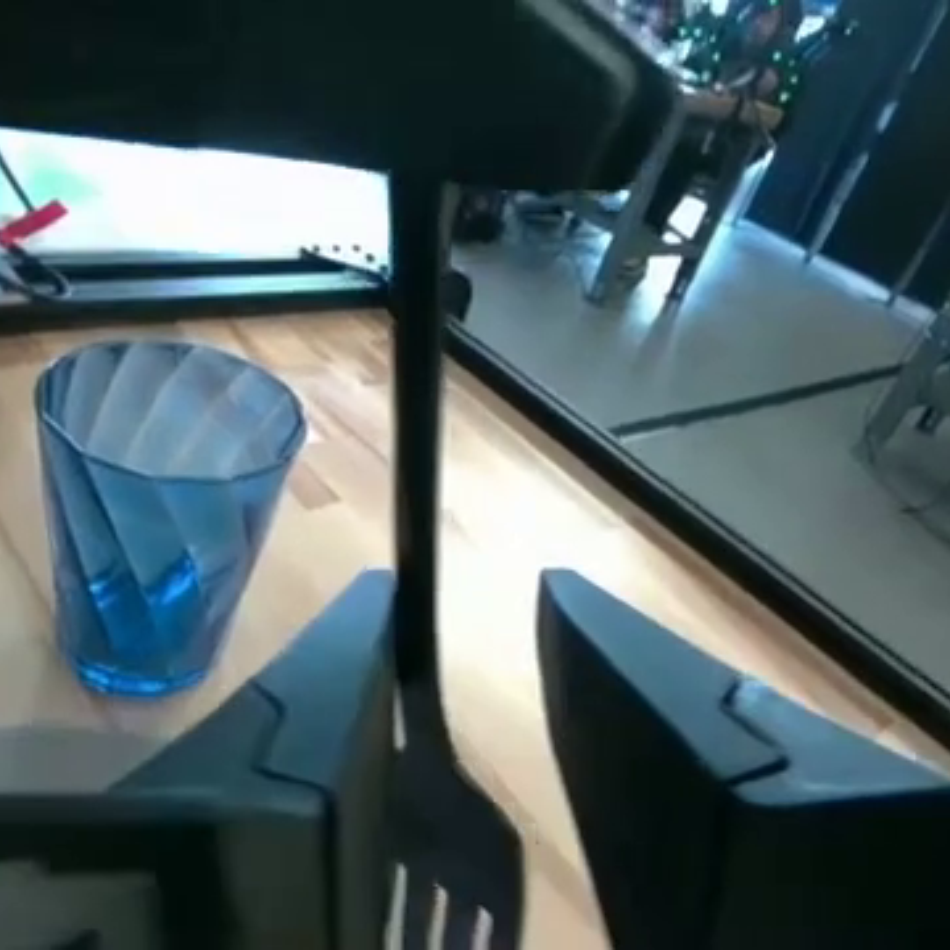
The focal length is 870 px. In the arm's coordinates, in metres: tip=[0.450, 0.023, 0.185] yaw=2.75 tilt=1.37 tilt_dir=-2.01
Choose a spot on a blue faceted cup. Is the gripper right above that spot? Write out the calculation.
Blue faceted cup: at (172, 426)
Spot straight below the gripper: (486, 616)
Offset right in the picture ≈ -0.077 m
Offset up in the picture ≈ 0.200 m
Picture right, in the arm's axes = (cos(yaw), sin(yaw)) = (cos(2.75), sin(2.75)) = (-0.924, 0.382)
Picture up, in the arm's axes = (-sin(yaw), cos(yaw)) = (-0.382, -0.924)
Move = offset right × picture right + offset up × picture up = -0.077 × (-0.924, 0.382) + 0.200 × (-0.382, -0.924) = (-0.005, -0.214) m
New position = tip + move = (0.450, 0.023) + (-0.005, -0.214) = (0.445, -0.191) m
Length of the move = √((-0.005)² + (-0.214)²) = 0.214 m
Lined up (within 0.02 m)? 0.214 ≥ 0.02, so no
